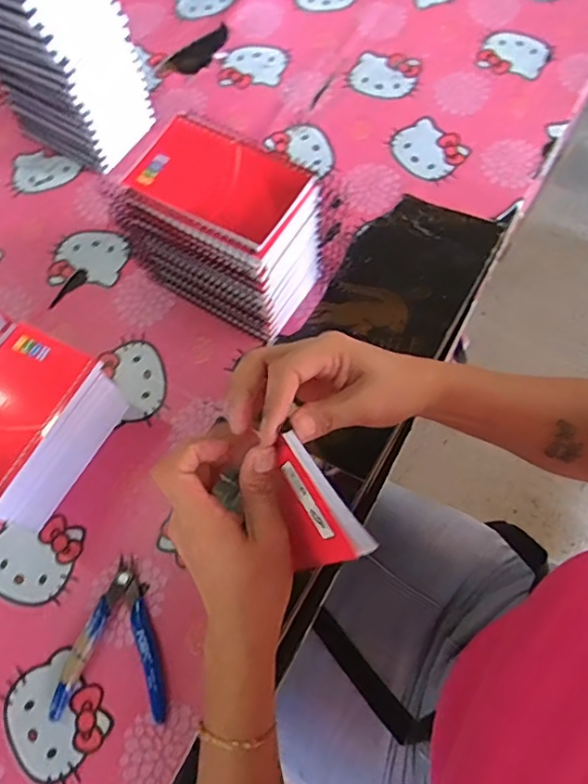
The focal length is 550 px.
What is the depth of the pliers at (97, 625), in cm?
43.2
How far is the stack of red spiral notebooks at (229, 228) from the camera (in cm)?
48.3
